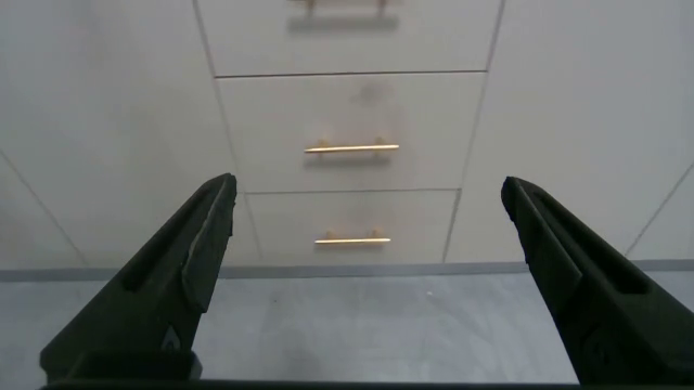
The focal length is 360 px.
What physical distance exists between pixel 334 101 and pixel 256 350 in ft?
1.762

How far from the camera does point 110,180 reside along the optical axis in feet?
2.231

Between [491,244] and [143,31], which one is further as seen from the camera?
[491,244]

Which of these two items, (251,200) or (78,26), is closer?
(78,26)

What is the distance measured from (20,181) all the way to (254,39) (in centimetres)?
57.4

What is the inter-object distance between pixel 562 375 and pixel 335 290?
48.4cm

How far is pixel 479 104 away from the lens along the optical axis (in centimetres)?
56.8

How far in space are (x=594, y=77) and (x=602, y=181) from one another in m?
0.235

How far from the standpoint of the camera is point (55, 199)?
0.720 metres

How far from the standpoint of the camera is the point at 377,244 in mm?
812

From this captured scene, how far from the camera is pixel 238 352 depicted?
0.740 meters

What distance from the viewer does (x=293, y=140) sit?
0.610 metres

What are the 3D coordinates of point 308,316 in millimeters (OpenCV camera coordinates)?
(-82, 275, 790)

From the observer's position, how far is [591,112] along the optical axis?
0.579 meters

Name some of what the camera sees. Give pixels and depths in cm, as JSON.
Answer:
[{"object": "drawers", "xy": [352, 129], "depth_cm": 59.7}]

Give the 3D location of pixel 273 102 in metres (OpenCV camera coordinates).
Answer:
(-0.114, -0.146, 0.563)

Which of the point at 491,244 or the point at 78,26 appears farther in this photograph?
the point at 491,244

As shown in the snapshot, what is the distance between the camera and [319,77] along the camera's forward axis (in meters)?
0.536
